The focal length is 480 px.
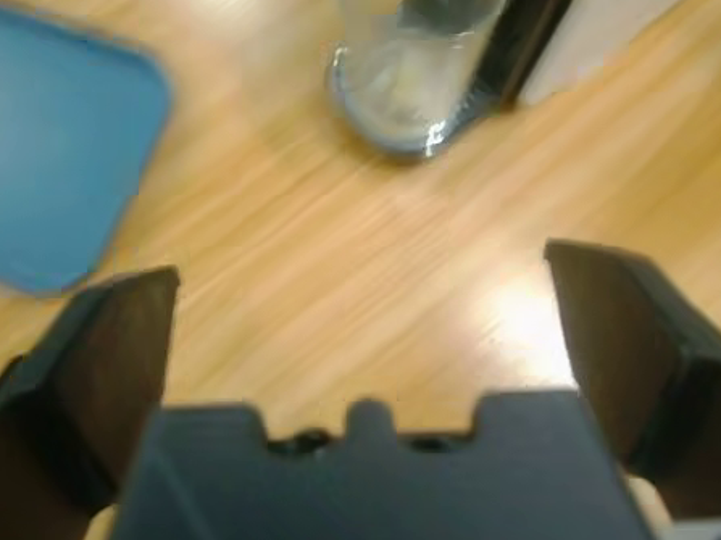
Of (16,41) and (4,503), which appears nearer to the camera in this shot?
(4,503)

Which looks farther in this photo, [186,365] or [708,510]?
[186,365]

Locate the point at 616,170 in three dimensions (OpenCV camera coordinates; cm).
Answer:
(15.9, -6.2, 30.3)

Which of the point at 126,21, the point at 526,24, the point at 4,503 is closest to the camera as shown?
the point at 4,503

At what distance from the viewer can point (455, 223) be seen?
11.47 inches

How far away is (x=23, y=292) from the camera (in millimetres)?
269

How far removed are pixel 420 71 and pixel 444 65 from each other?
1.1 cm

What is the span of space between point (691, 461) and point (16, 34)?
397mm

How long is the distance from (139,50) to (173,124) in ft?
0.17

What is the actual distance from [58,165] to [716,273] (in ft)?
1.31

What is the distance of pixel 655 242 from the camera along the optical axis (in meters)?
0.29

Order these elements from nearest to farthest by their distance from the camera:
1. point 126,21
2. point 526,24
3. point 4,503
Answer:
point 4,503 → point 526,24 → point 126,21

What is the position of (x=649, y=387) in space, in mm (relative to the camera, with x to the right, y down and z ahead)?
(48, 20, 79)

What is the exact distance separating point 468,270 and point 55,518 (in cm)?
24.3

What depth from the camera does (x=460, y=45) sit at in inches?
8.10

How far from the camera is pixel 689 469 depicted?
0.08 m

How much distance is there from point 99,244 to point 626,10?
31.5 cm

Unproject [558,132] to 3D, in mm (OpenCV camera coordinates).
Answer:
(124, -85, 308)

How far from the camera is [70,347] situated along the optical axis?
0.08 m

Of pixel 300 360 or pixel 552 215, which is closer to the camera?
pixel 300 360

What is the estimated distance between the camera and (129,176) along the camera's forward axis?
28.7 cm

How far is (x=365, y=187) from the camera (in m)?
0.29

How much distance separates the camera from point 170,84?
29.8cm
